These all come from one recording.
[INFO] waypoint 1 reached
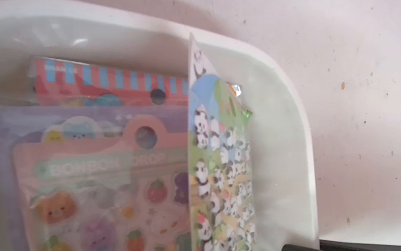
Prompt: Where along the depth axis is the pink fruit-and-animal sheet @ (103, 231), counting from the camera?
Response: 0.126m.

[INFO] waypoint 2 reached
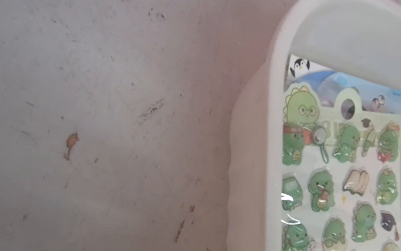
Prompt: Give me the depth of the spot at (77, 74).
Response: 0.139m.

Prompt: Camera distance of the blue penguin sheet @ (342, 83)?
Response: 0.157m.

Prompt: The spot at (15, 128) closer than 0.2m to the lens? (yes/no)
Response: Yes.

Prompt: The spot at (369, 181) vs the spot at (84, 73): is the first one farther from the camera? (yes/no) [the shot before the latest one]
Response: Yes.

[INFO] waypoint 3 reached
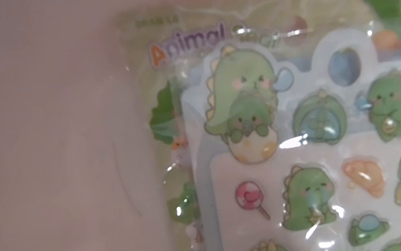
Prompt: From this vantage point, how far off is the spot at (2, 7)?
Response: 0.099m.

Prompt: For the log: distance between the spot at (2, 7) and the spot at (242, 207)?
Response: 0.086m.

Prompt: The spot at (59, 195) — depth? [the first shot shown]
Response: 0.122m.

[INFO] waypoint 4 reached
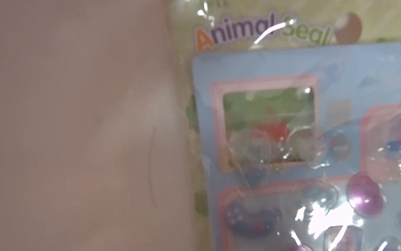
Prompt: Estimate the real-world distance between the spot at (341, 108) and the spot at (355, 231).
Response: 0.037m.

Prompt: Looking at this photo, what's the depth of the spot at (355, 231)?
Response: 0.080m.

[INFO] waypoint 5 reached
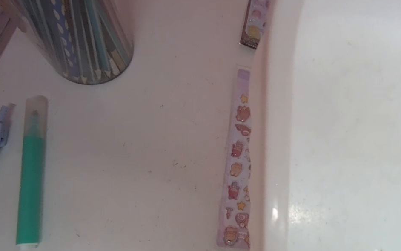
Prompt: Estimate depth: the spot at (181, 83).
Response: 0.344m.

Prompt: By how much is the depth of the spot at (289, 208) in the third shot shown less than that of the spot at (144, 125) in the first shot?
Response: 0.051m.

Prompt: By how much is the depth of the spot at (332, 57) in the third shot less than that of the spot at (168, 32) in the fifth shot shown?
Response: 0.282m.

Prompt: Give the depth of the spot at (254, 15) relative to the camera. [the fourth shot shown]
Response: 0.081m.

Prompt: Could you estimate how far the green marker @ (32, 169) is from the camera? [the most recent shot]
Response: 0.309m.

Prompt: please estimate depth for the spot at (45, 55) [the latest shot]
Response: 0.320m.

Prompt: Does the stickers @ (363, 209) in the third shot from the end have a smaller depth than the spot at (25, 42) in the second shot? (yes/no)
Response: Yes.

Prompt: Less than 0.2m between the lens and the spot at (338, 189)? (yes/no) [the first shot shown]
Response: No.

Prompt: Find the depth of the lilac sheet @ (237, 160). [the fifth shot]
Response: 0.311m.

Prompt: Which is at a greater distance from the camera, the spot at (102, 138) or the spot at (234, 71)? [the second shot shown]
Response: The spot at (234, 71).

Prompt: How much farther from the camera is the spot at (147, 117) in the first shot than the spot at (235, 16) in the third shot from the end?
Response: 0.050m.

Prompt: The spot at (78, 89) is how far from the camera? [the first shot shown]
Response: 0.134m.

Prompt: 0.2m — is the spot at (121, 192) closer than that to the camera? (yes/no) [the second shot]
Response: Yes.

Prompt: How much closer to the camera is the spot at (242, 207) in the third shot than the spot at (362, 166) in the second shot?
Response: 0.062m.

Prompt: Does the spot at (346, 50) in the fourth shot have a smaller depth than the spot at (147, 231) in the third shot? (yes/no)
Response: Yes.

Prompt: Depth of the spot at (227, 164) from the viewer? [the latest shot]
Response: 0.309m.

